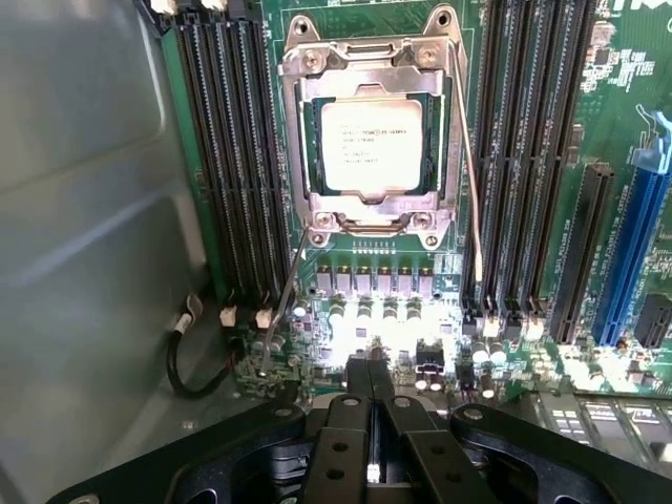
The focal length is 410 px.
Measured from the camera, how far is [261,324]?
220mm

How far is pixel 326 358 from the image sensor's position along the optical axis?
25.0cm

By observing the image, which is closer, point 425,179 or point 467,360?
point 425,179

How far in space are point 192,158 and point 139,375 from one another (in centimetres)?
10.4

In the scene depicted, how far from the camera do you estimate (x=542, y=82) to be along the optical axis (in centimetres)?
16.2

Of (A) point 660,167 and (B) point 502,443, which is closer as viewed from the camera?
(B) point 502,443

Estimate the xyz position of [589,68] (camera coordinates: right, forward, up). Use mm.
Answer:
(99, 160, 74)

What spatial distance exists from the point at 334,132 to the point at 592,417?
20.3cm

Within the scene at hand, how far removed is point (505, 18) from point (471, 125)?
0.040m

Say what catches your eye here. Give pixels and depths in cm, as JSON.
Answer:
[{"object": "green motherboard", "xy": [626, 96], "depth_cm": 16.2}, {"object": "cpu", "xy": [370, 146], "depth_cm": 17.9}]

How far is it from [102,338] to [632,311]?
9.56 inches

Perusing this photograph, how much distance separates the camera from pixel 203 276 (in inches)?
9.12

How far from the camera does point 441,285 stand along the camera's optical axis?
214 mm

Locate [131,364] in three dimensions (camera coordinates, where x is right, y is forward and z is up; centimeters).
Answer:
(-8.7, 17.5, -4.6)

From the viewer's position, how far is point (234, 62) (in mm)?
177

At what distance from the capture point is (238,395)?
0.891 feet

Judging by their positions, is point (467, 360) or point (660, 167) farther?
point (467, 360)

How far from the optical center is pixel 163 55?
0.589 ft
